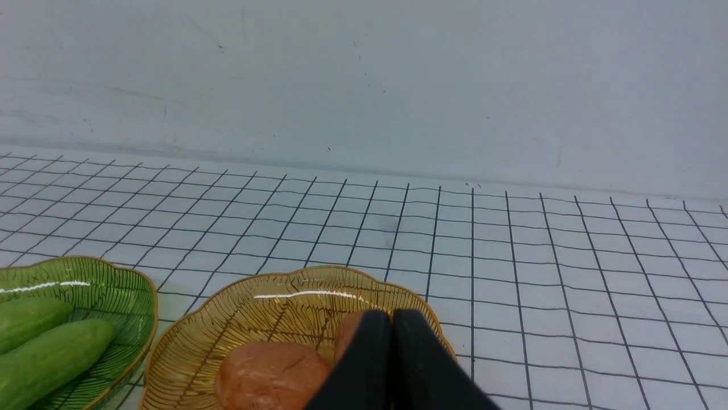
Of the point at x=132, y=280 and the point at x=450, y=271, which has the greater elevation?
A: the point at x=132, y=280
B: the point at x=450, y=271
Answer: A
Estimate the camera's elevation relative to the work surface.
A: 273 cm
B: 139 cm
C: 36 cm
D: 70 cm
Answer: C
